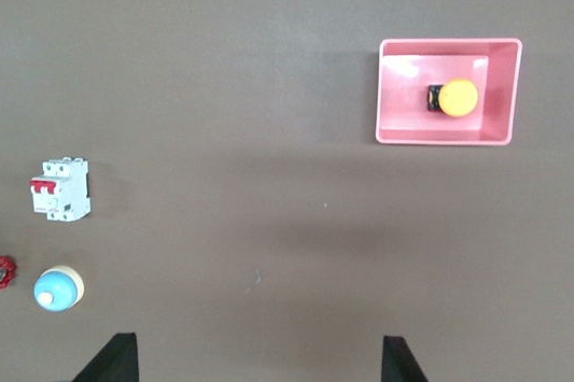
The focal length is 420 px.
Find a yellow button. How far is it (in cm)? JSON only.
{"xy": [459, 92], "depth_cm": 42.6}
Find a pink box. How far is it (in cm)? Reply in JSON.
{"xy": [414, 65], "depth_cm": 50.0}
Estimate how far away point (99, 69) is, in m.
0.542
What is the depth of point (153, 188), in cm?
57.1
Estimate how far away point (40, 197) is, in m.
0.516
